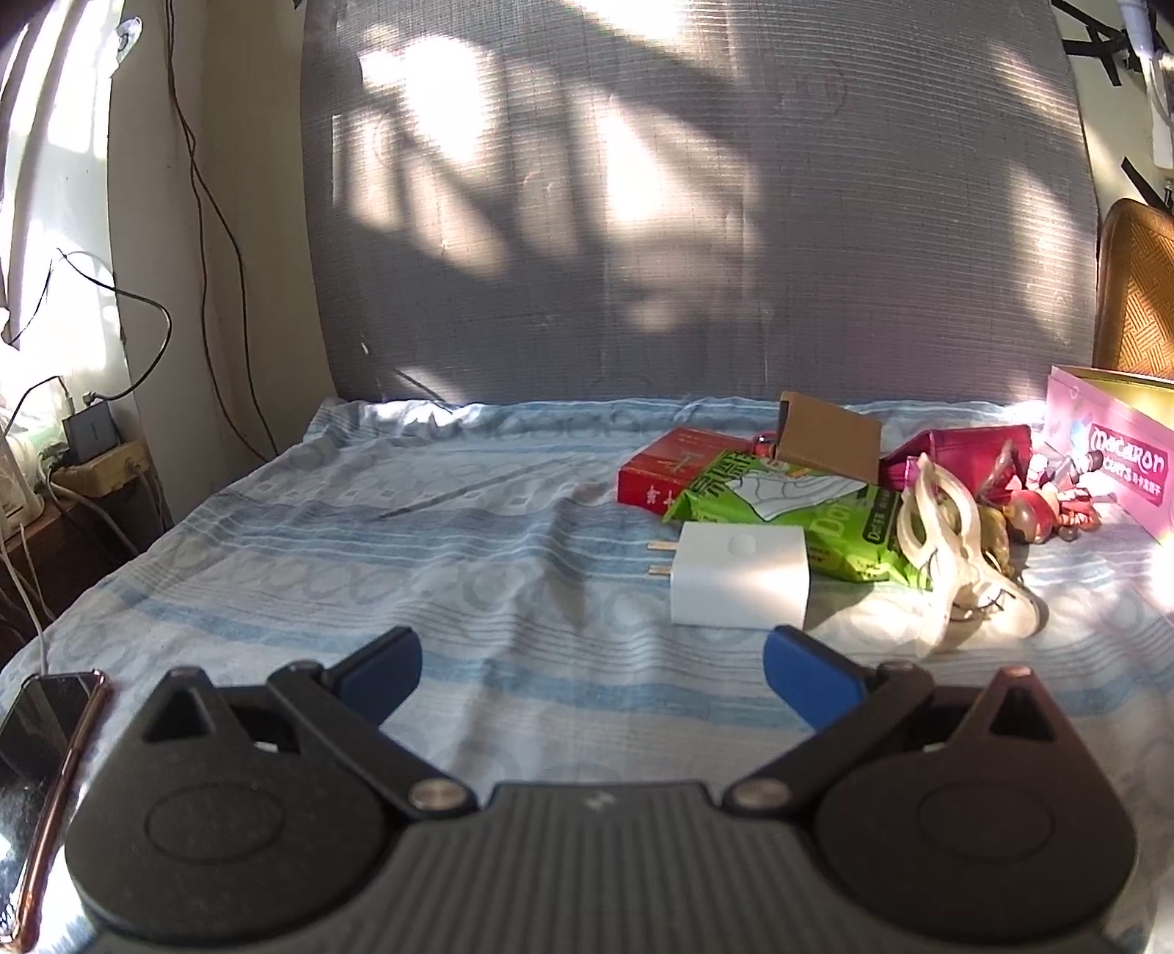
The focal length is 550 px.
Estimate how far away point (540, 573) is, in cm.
24.4
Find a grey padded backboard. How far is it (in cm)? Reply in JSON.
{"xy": [845, 200], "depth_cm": 36.7}
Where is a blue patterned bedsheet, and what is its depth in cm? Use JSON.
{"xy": [478, 528], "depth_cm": 31.3}
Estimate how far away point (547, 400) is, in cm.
49.8
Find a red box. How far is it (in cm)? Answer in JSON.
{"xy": [666, 465], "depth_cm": 31.7}
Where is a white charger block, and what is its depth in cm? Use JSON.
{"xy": [735, 574], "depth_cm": 20.5}
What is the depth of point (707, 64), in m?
0.334
